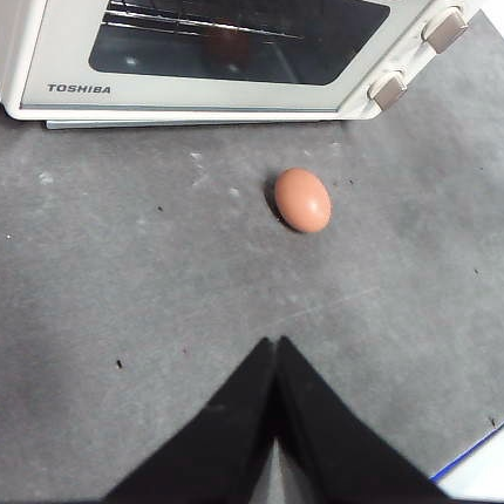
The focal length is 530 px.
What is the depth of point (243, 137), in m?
0.489
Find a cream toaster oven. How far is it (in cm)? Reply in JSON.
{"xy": [107, 34], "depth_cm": 31.7}
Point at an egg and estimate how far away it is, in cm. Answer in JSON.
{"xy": [302, 198], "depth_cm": 44.0}
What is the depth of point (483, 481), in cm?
41.9
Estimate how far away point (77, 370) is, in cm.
30.7
